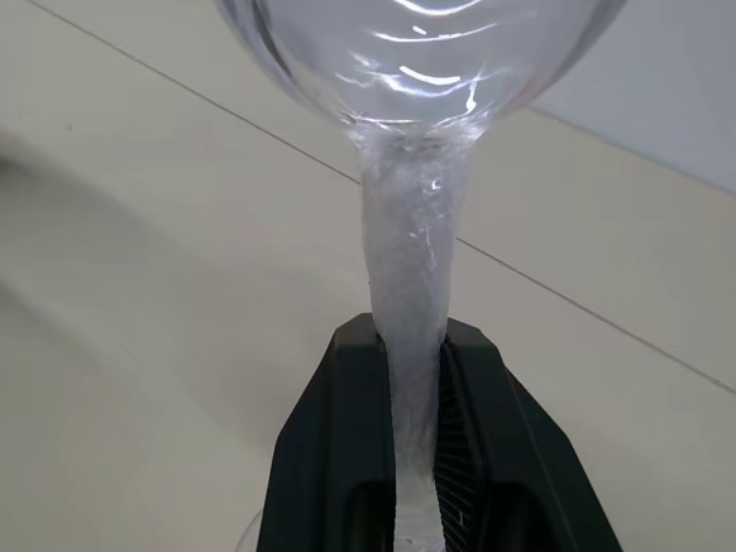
From this vantage point, how far off is the surface at x=453, y=156, in centimeters?
Answer:
7.8cm
So how far away from us is the stem in this picture, in centimeters? Write "can't see it" for anything that's not in the picture.
Answer:
7.7cm
how far away is the surface at x=448, y=377 from the eraser at pixel x=571, y=230
(Unit: centimeters)
Write "can't see it" for anything that's not in the picture.
Answer:
can't see it
Determine whether the surface at x=512, y=379 is located at a distance greater than 3cm from the camera.
Answer:
yep
